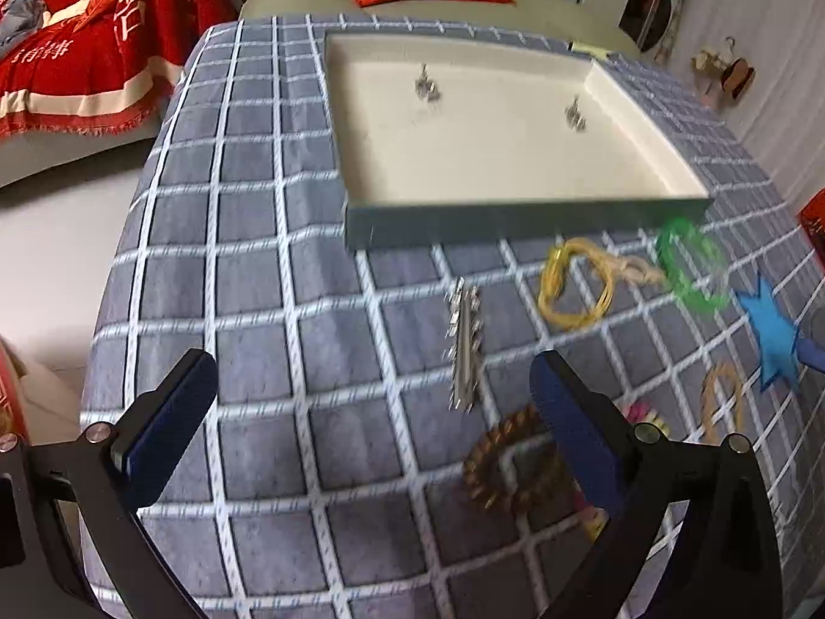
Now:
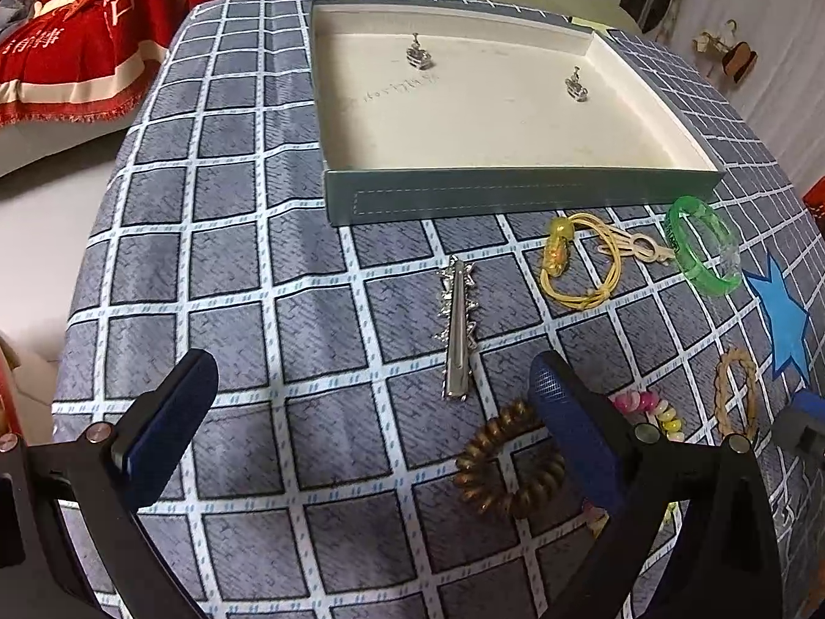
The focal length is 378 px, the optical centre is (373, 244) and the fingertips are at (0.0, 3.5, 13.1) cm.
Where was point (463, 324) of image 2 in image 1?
[468, 342]
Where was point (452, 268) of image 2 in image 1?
[459, 290]
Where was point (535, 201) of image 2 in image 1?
[535, 228]
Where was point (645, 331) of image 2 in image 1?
[635, 348]
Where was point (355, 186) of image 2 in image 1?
[372, 217]
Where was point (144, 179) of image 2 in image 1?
[168, 202]
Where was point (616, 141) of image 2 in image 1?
[612, 169]
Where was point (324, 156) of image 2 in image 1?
[344, 190]
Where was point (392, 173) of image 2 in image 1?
[405, 206]
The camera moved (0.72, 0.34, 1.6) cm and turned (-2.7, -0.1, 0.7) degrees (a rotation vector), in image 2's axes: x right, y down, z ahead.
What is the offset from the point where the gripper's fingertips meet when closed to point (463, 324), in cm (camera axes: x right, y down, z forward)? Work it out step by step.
Same point in image 1: (468, 342)
Lens distortion: small
With the camera's turn undone = (468, 342) rotated by (2.7, 0.1, -0.7) degrees = (469, 322)
Parallax in x = 469 - 463 = 6 px, too small to triangulate
Depth by eye ≈ 14.5 cm
Right of the camera ≈ 3.6 cm
Down from the camera ≈ 3.2 cm
From the fingertips = (right, down, depth) - fingertips = (3.6, 3.2, 14.5) - (0.0, 3.5, 13.1) = (3.6, -0.3, 1.4) cm
Between the fingers? maybe
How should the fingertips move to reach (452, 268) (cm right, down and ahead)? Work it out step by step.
Same point in image 1: (459, 290)
Lens distortion: small
With the camera's turn undone = (459, 290) rotated by (2.7, 0.1, -0.7) degrees = (460, 271)
Parallax in x = 460 - 452 = 8 px, too small to triangulate
Depth by eye ≈ 16.2 cm
Right of the camera = (x - centre x) * depth / focal length = (452 - 373) * 16.2 / 378 = 3.4 cm
Down from the camera = (y - centre y) * depth / focal length = (268 - 244) * 16.2 / 378 = 1.0 cm
From the fingertips = (right, down, depth) - fingertips = (3.4, 1.0, 16.2) - (0.0, 3.5, 13.1) = (3.4, -2.5, 3.1) cm
Between the fingers? no
